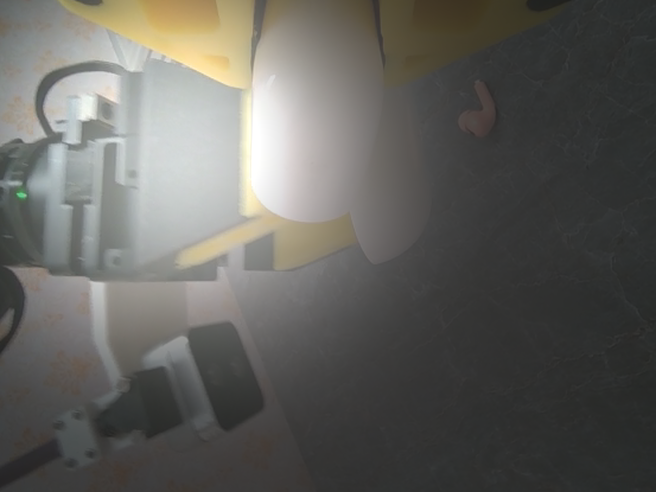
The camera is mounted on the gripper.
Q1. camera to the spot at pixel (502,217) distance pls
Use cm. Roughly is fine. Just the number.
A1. 29

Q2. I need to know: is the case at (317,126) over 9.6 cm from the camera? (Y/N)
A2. N

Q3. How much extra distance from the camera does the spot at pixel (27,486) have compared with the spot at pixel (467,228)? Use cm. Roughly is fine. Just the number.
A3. 23

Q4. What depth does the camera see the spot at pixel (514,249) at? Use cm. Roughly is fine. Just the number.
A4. 29

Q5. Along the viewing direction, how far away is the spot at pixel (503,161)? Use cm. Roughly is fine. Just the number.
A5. 28

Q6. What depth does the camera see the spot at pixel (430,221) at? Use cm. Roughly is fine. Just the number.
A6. 34

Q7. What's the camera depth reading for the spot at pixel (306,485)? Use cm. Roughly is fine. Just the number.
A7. 71

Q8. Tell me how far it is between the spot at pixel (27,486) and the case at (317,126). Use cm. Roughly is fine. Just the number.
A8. 66

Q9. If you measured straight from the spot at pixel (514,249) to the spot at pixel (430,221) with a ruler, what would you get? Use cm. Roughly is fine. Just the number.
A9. 7

